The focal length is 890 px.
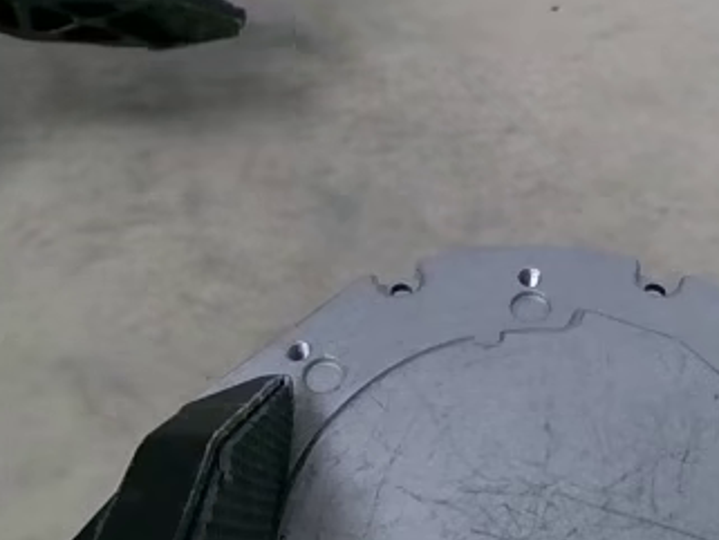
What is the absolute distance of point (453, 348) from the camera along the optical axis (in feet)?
0.347

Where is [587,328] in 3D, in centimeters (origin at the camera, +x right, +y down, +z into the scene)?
(2.8, 0.7, 10.6)

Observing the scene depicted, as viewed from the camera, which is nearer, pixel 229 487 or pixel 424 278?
pixel 229 487

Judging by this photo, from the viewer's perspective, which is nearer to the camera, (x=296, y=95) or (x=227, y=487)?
(x=227, y=487)

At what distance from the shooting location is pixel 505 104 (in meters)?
0.192

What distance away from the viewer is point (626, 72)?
193mm

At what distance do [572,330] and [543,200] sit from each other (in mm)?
69

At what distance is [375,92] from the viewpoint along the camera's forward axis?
20.0 centimetres

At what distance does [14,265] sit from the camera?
0.179m

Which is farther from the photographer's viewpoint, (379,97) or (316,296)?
(379,97)

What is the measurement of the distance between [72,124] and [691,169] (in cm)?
13.6

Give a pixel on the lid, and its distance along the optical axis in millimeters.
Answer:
(552, 529), 89 millimeters

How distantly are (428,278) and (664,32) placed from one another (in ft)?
0.396

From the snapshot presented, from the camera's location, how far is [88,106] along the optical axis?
0.691ft

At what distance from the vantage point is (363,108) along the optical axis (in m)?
0.197

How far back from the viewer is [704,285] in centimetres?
11.0

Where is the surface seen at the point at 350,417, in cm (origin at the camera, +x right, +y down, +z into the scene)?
(-0.1, 1.7, 10.2)

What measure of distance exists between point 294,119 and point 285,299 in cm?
5.1
